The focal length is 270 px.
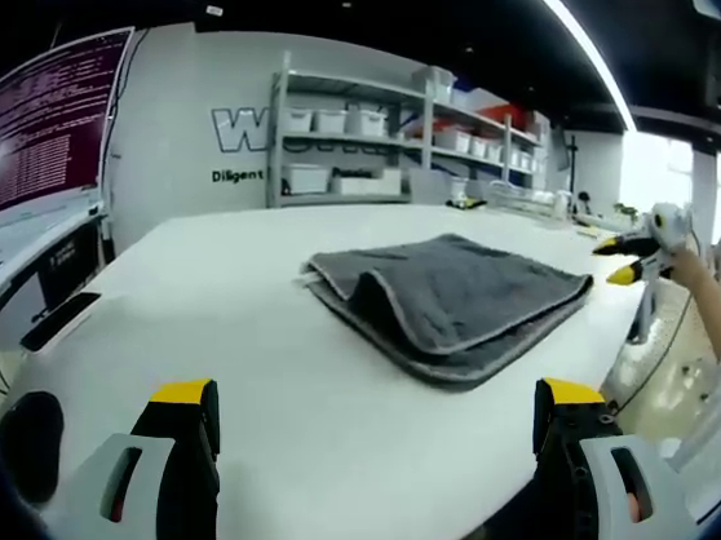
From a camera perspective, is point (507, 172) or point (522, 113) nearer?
point (507, 172)

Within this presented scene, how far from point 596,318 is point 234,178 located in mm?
2872

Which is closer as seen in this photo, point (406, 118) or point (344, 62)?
point (344, 62)

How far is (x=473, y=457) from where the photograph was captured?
0.402ft

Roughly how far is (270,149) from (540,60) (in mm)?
3865

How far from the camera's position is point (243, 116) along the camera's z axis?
2269mm

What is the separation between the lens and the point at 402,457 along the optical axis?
12.9 cm

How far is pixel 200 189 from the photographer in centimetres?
230.4

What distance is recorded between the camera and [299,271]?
1.339ft

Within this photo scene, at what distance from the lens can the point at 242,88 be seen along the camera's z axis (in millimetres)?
2146

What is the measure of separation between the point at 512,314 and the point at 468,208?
1.257 metres

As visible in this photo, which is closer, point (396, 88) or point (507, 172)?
point (396, 88)

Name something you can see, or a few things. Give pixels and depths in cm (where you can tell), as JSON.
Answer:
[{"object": "grey towel", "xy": [455, 297]}, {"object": "white table", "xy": [215, 291], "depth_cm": 32.7}]

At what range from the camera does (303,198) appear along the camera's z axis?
237.1cm

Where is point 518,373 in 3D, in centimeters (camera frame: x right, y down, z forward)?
(13.1, 8.9, 19.0)

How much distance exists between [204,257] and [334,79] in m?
2.311

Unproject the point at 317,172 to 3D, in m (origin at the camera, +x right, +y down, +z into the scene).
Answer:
(-0.414, -0.912, 2.446)

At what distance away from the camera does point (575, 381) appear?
0.547ft
